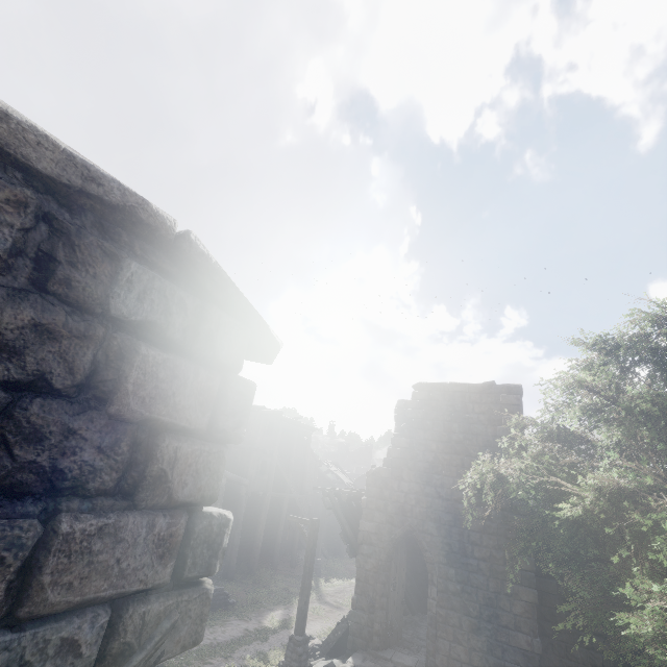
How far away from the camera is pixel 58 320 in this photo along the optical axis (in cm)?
156

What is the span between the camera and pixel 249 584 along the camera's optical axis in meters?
20.4

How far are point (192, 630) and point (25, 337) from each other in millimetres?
1922

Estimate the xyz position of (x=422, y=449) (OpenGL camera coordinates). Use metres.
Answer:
(3.64, -4.75, -13.62)

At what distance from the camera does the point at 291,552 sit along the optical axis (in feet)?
86.6

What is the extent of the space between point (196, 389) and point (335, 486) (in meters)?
37.0

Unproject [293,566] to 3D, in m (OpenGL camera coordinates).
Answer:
(-3.12, -18.09, -25.91)

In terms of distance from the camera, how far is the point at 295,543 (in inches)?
1043

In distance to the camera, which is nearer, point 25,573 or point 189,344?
point 25,573

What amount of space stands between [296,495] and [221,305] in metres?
28.2

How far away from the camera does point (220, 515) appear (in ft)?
7.32

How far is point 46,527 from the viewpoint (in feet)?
4.81

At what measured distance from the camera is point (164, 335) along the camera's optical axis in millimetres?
1984

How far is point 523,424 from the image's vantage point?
1057 centimetres

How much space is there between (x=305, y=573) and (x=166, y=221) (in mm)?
13873

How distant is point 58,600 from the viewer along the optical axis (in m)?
1.45

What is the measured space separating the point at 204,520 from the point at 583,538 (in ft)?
24.8

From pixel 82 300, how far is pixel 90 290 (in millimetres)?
65

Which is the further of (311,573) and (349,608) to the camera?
(349,608)

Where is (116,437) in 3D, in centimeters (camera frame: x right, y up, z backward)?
(-114, -54, -174)

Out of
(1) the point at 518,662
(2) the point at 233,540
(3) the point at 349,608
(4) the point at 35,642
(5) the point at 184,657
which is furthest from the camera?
(2) the point at 233,540

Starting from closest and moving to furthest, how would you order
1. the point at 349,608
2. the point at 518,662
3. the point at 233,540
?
1. the point at 518,662
2. the point at 349,608
3. the point at 233,540
